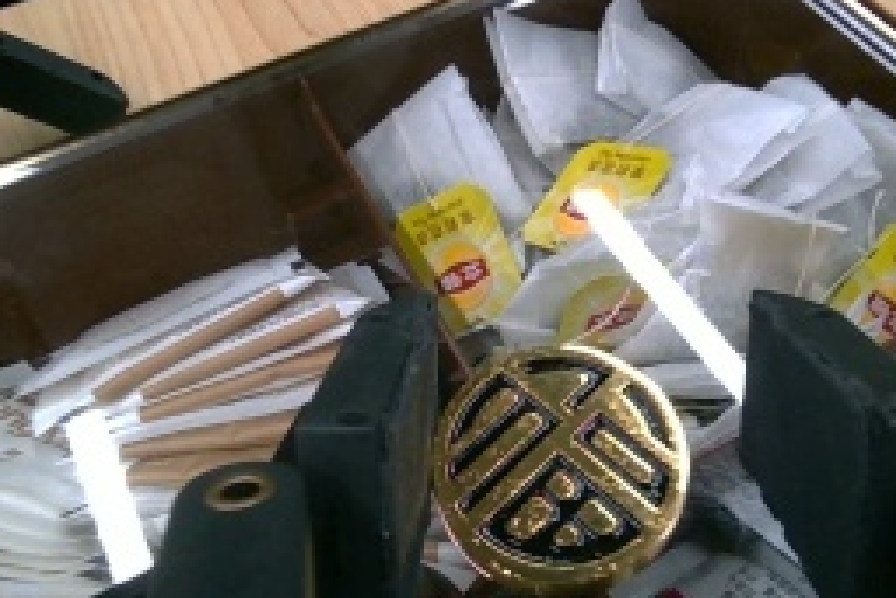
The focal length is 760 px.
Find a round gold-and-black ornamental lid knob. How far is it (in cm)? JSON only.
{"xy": [526, 414], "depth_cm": 8.4}
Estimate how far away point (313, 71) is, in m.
0.181
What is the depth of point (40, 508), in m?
0.135
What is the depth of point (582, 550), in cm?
9.1
